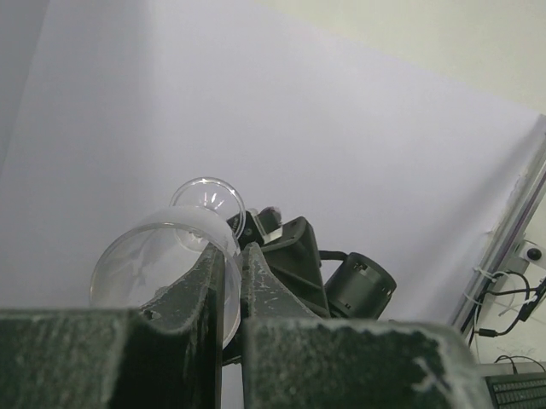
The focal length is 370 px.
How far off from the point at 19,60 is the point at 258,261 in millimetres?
808

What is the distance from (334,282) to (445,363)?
34.6 centimetres

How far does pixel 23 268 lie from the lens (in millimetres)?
775

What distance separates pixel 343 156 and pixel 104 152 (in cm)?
48.8

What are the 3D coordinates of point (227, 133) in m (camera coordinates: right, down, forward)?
(-0.093, -0.143, 0.739)

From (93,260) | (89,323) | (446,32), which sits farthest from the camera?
(446,32)

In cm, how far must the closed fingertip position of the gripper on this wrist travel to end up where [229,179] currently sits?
61.0

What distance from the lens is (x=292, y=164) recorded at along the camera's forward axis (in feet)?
2.454

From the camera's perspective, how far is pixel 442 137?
743mm

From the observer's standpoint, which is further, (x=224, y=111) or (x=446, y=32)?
(x=446, y=32)

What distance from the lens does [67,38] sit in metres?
0.711

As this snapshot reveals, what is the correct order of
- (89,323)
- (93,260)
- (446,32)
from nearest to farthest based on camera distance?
(89,323), (93,260), (446,32)

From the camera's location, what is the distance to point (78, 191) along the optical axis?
2.467ft

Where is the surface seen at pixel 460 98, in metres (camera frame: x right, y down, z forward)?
(0.364, -0.207, 0.734)

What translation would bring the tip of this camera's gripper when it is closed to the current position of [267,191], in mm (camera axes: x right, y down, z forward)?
(2, -45, 606)

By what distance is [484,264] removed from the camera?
76.0cm

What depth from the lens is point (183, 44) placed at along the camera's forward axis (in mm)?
717

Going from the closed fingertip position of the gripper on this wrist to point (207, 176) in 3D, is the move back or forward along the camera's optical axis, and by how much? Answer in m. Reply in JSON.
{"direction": "forward", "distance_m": 0.599}

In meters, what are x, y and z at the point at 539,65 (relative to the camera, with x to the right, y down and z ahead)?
(0.599, -0.314, 0.856)

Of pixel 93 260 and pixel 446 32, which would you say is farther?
pixel 446 32

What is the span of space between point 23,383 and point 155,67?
779 millimetres

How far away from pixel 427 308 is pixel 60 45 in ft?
3.052

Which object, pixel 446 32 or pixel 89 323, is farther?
pixel 446 32

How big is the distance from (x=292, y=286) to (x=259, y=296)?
0.169m

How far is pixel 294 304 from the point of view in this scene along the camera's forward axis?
3.33 inches

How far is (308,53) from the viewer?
28.45 inches

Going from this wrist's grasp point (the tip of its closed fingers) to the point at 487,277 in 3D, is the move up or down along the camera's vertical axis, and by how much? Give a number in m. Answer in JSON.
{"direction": "down", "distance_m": 0.126}
